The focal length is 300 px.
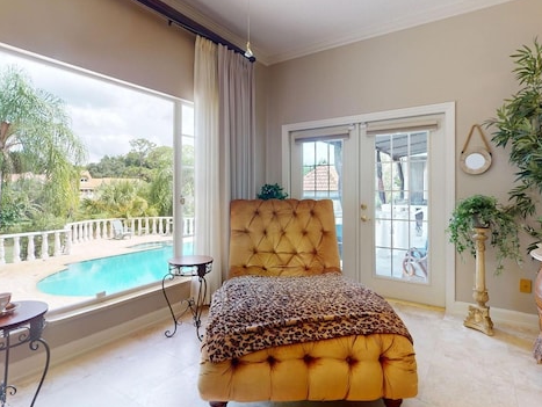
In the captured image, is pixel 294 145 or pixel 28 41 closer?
pixel 28 41

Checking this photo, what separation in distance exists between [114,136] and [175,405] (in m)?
1.95

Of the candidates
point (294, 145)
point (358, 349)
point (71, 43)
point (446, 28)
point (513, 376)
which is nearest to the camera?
point (358, 349)

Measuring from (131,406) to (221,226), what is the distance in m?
1.55

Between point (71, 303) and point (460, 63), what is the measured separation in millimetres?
3625

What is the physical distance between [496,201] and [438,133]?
768 millimetres

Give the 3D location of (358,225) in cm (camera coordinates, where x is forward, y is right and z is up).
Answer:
(312, 94, -23)

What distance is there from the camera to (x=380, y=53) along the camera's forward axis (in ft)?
9.37

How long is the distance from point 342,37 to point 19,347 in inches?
142

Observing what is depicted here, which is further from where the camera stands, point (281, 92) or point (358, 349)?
point (281, 92)

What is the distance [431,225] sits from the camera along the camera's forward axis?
269cm

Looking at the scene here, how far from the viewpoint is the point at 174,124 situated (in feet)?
9.15

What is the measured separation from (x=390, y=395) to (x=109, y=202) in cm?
233

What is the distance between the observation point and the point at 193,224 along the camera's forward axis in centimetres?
290

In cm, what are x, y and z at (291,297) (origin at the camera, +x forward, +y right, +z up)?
(171, 13, -53)

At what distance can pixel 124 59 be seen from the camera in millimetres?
2332

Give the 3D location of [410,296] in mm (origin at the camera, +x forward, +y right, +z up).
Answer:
(2867, 1384, -911)

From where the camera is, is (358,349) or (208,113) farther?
(208,113)

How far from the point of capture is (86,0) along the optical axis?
2.10 metres

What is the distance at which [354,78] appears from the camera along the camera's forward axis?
302 centimetres

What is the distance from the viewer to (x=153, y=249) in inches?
109

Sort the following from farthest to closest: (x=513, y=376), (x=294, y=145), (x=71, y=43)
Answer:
(x=294, y=145) > (x=71, y=43) > (x=513, y=376)

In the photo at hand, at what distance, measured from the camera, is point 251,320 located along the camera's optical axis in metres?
1.50
